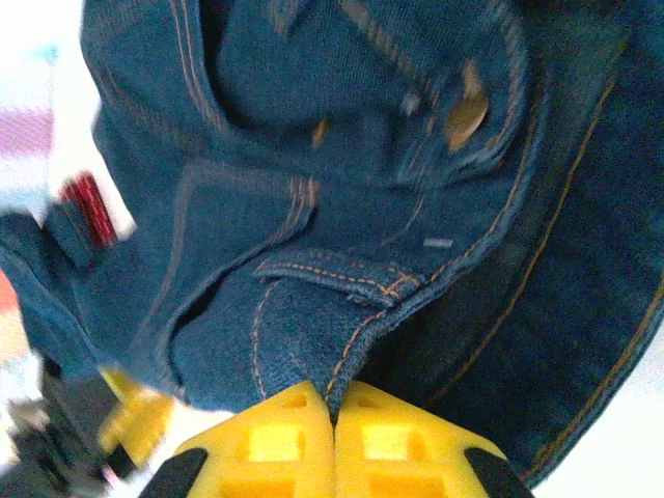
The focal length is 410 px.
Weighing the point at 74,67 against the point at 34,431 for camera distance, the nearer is the point at 34,431.
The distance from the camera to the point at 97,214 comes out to forty-nine centimetres.
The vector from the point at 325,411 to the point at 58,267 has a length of fifty centimetres.
